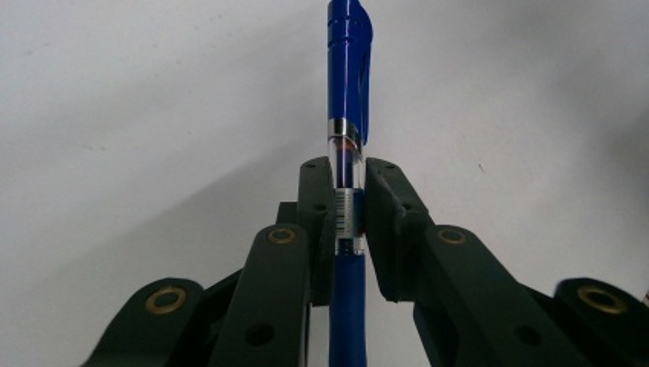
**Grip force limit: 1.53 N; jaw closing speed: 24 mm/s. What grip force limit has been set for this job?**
The grip force limit is set to 1.53 N.

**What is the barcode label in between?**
The barcode label is between the two gripper jaws.

**Is pixel column 147, row 132 more remote from the camera than the blue pen @ column 349, row 92? Reply YES or NO.**
YES

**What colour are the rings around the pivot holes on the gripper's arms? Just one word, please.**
Gold

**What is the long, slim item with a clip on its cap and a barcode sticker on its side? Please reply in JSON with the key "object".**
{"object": "pen"}

